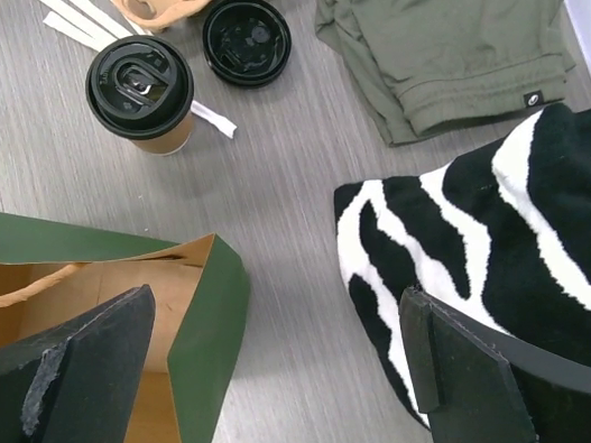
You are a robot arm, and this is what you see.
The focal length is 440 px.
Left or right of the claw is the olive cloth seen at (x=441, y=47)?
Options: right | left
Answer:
right
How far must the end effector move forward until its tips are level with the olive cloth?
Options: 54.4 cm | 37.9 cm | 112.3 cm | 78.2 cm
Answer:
37.9 cm
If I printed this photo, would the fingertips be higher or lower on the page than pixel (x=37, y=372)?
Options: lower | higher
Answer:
higher
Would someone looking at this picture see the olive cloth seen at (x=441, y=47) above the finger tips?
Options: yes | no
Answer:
yes
